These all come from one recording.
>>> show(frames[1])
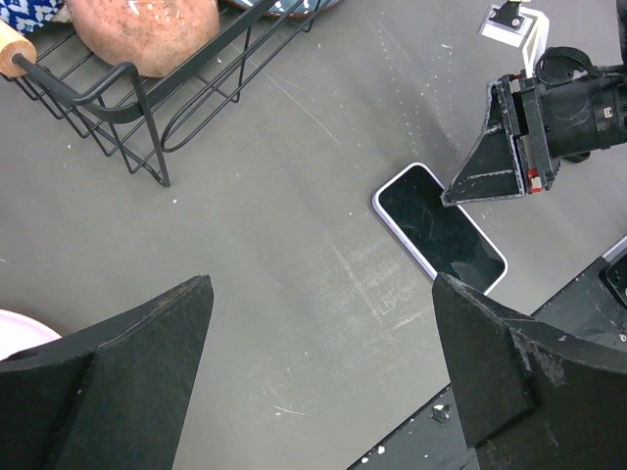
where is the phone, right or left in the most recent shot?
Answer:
Right
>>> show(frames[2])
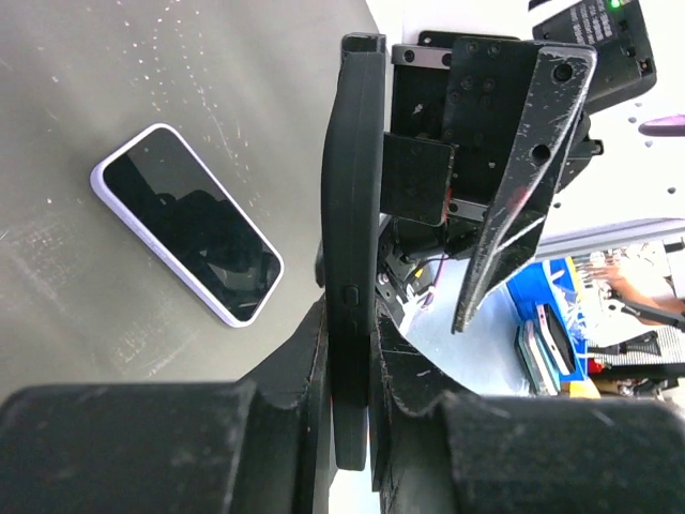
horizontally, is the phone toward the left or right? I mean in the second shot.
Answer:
Left
